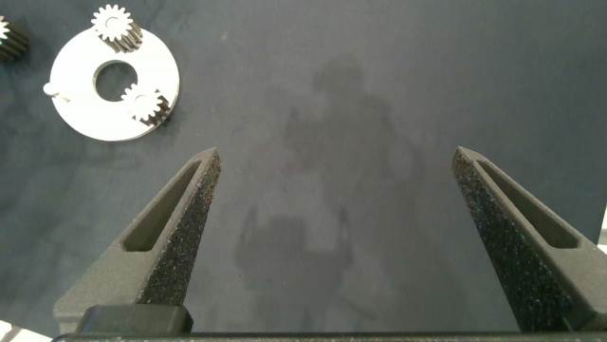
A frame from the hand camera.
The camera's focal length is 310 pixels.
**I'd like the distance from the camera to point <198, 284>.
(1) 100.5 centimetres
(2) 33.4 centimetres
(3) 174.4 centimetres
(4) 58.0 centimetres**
(2) 33.4 centimetres

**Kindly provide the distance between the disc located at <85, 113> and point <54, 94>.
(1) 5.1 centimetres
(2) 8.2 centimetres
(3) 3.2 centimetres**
(3) 3.2 centimetres

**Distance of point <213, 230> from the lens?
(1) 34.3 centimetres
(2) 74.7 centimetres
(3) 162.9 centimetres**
(1) 34.3 centimetres

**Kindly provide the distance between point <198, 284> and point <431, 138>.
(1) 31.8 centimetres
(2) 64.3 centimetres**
(1) 31.8 centimetres

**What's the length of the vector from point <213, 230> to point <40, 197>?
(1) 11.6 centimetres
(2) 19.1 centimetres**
(2) 19.1 centimetres

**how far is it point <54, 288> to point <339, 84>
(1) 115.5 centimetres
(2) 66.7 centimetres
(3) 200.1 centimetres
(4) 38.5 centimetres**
(4) 38.5 centimetres

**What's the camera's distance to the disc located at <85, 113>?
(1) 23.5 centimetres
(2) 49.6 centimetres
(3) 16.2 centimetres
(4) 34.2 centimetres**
(4) 34.2 centimetres

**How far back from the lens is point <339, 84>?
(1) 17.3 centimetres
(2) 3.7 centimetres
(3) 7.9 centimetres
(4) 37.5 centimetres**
(4) 37.5 centimetres

